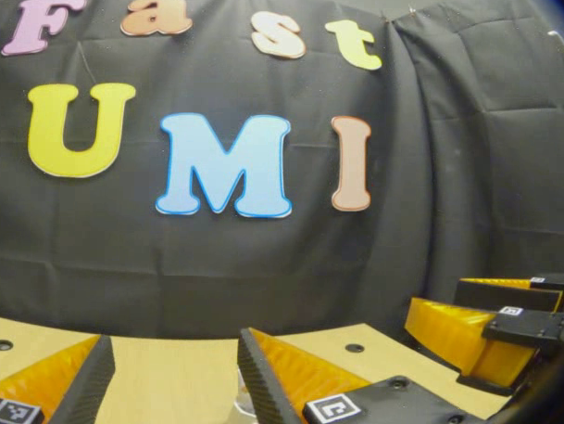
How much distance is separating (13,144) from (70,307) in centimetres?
54.9

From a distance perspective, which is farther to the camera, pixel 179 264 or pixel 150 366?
pixel 179 264

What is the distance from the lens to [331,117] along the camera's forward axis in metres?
0.86

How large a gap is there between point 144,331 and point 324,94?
93.6 cm

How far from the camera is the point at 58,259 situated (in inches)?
22.99

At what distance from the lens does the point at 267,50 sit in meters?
0.79

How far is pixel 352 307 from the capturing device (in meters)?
0.90

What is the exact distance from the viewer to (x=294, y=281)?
82.8 centimetres

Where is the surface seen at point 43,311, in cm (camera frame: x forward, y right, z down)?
(56.1, -60.6, 32.4)

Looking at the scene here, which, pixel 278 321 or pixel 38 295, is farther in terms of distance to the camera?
pixel 278 321

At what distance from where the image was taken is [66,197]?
1.951 feet

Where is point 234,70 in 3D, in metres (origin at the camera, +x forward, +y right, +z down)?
(0.760, -0.104, -0.455)

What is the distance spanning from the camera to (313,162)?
32.86 inches

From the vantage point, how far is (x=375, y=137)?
0.89 metres

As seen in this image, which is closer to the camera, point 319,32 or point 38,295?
point 38,295

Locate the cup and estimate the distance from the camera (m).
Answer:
[240,422], 0.304 m

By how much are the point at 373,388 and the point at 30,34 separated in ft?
3.68

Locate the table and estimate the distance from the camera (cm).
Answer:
[164,417], 36.1 cm

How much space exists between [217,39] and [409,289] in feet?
3.43
